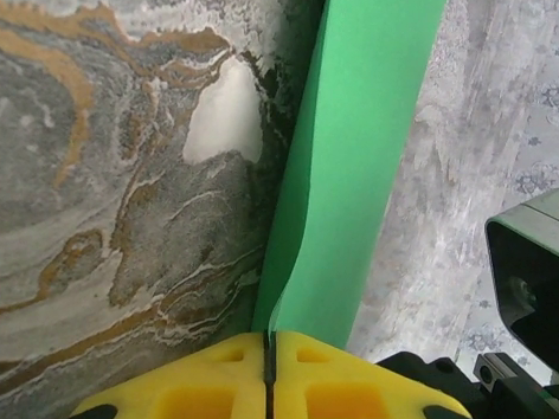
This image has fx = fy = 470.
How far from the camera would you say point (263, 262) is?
approx. 0.102 m
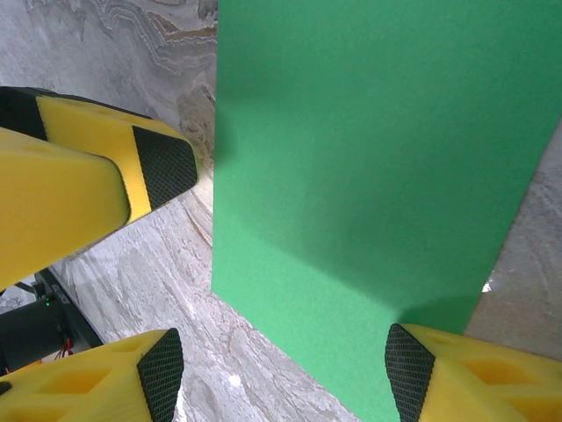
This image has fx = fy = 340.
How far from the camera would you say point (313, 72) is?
approx. 0.091 m
